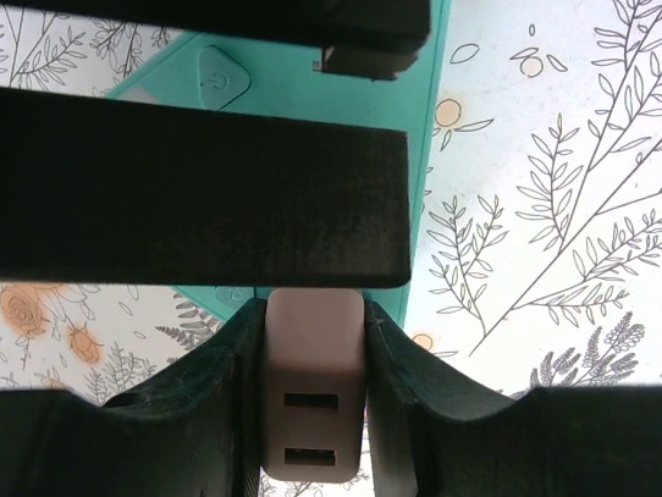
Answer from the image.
Operator: i need the depth for the point at (592, 322)
Robot: About 17.1cm.
Operator: Distance of the point at (50, 495) relative to the point at (606, 248)?
Robot: About 16.6cm.
Operator: Measure how far the point at (392, 163) and the point at (104, 120) are from each other.
Robot: About 3.6cm.
Operator: Hey, which is nearer the camera, the point at (193, 309) or the point at (606, 248)?
Robot: The point at (606, 248).
